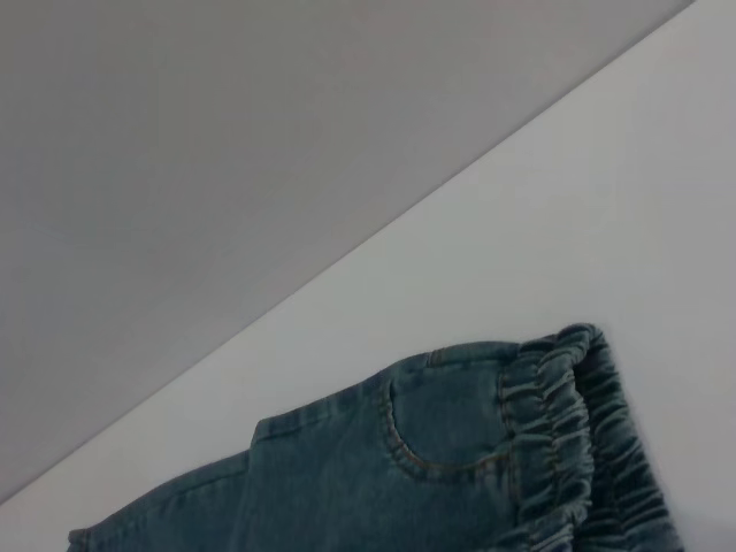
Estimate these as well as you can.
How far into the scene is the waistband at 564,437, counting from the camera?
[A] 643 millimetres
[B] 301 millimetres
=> [B] 301 millimetres
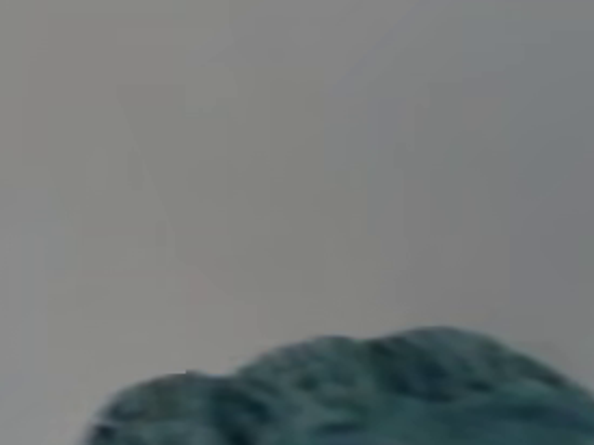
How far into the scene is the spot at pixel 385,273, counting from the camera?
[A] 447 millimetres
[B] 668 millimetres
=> [A] 447 millimetres
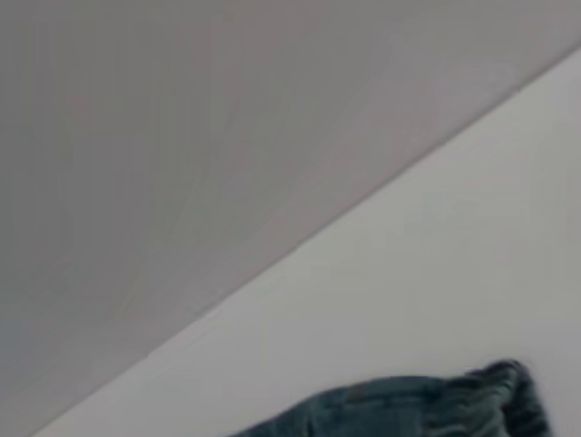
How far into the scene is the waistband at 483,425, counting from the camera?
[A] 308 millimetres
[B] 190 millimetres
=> [A] 308 millimetres
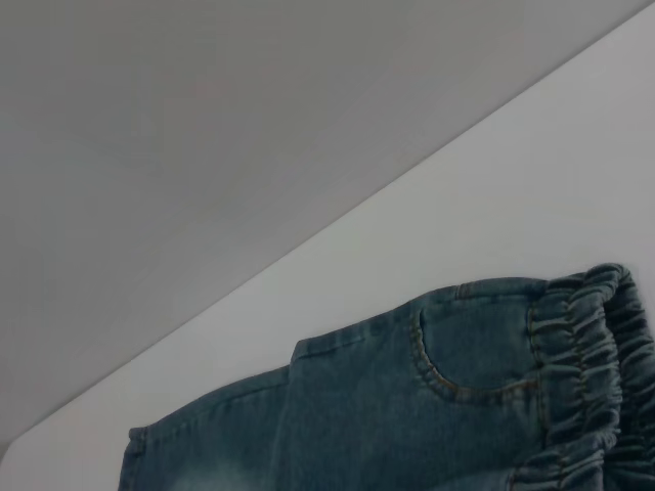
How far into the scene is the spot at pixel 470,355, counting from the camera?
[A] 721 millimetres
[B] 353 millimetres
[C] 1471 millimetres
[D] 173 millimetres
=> [B] 353 millimetres
